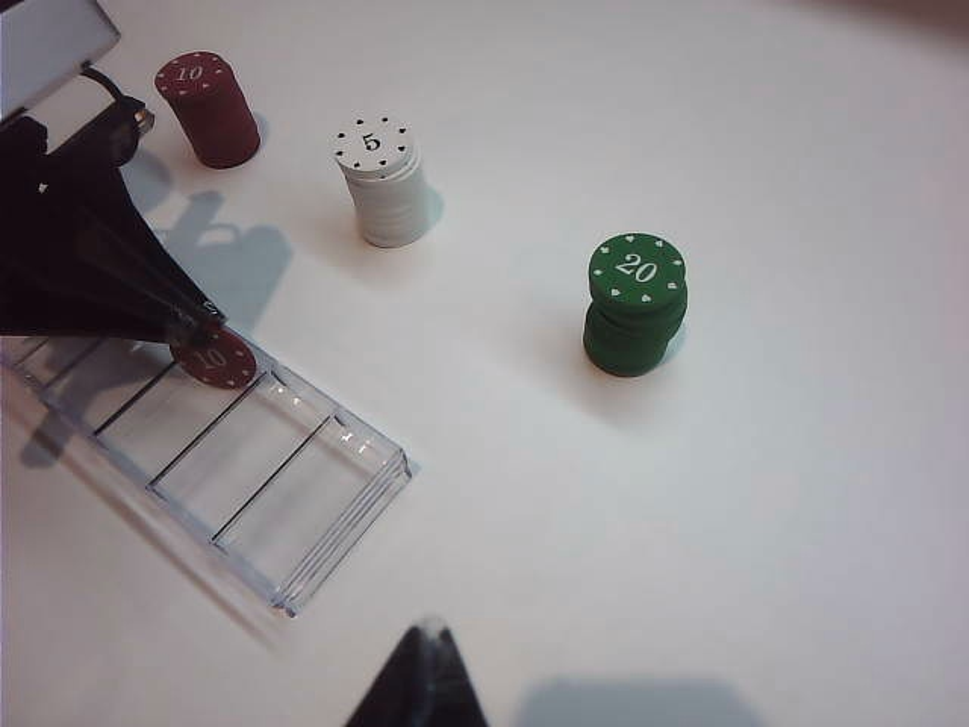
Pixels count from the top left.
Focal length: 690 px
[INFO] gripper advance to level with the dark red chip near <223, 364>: 0.201 m
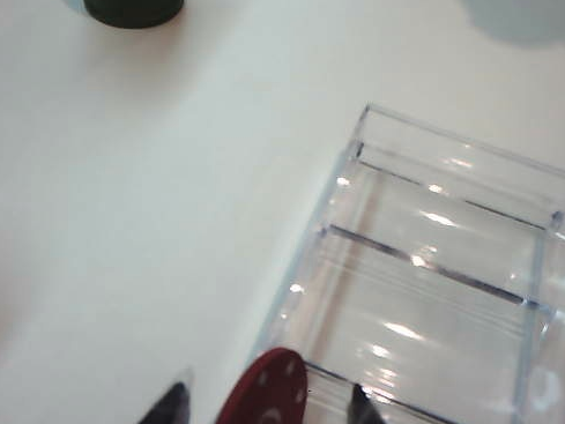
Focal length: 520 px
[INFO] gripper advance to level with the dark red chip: 0.010 m
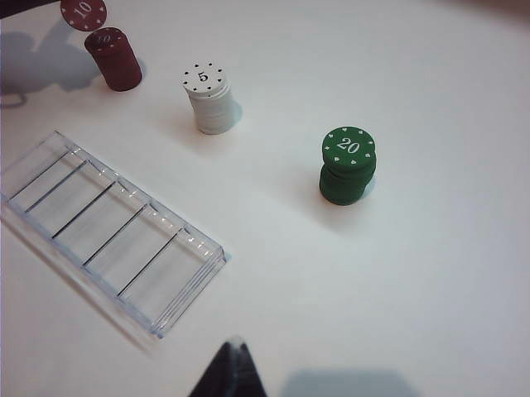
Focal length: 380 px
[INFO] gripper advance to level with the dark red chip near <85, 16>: 0.325 m
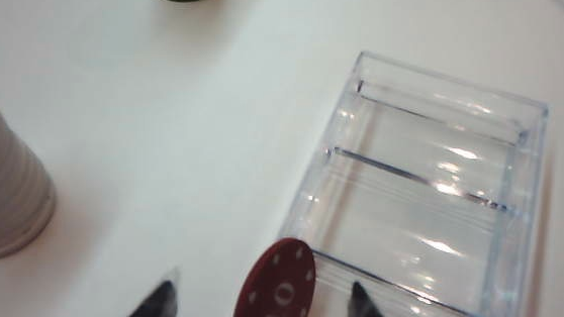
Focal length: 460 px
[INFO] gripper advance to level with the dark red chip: 0.027 m
